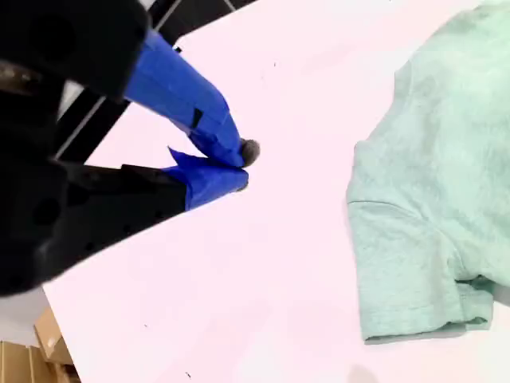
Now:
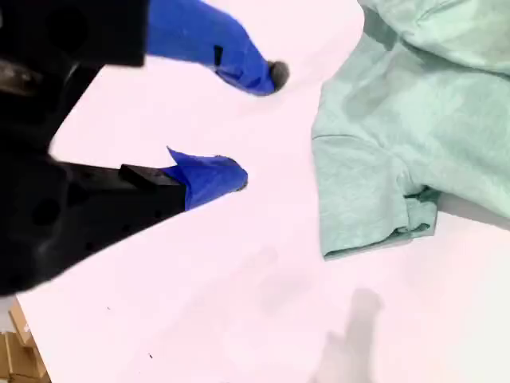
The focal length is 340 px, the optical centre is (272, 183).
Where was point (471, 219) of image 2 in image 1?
out of view
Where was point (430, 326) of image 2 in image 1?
[482, 341]
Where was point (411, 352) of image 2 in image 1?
[463, 366]
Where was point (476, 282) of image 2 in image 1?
out of view
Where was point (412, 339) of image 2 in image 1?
[463, 353]
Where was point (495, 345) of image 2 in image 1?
out of view
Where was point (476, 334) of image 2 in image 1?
out of view
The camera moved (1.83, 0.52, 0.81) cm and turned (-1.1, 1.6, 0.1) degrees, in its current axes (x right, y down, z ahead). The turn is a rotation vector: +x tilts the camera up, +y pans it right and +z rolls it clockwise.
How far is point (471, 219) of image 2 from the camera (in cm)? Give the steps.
Match in image 1: out of view, so can't triangulate
Estimated depth ~ 14.0 cm
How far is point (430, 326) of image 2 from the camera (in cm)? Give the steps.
Match in image 1: (482, 341)
Lens distortion: too large to triangulate
Estimated depth ~ 13.4 cm
